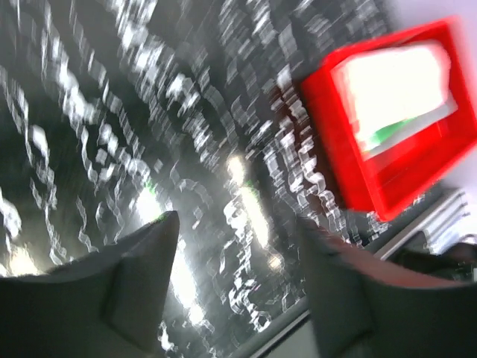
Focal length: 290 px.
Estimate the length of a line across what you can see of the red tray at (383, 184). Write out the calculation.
Actual span ≈ 29.0 cm
Edge pixels: (375, 38), (419, 195)
Apparent span = sqrt((419 - 375)^2 + (195 - 38)^2) = 163 px
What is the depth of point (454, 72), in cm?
66.0
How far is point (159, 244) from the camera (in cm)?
11.5
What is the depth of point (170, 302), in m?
0.382
